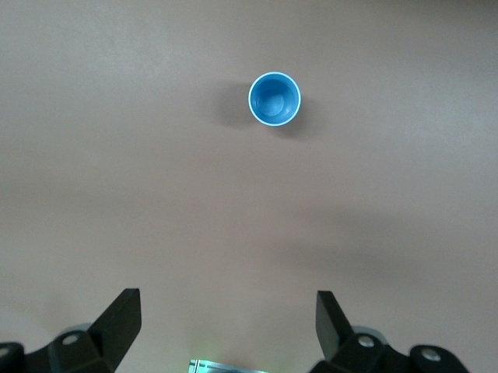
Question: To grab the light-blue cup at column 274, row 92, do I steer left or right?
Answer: right

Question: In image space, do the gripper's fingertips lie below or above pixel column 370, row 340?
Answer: above

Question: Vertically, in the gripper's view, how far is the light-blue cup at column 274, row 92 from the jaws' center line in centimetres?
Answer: 18.5 up

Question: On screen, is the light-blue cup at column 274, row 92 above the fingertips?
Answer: yes

